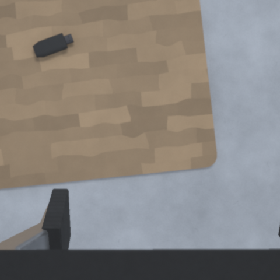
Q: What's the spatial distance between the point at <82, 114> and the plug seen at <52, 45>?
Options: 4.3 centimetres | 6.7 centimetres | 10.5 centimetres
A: 6.7 centimetres
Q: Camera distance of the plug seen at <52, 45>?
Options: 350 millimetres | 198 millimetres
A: 350 millimetres
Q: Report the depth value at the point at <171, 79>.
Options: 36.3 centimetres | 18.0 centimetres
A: 36.3 centimetres
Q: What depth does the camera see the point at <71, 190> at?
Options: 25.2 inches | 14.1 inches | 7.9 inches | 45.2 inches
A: 14.1 inches
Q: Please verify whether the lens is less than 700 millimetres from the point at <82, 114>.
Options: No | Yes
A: Yes
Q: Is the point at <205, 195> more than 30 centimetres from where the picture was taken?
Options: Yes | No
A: Yes
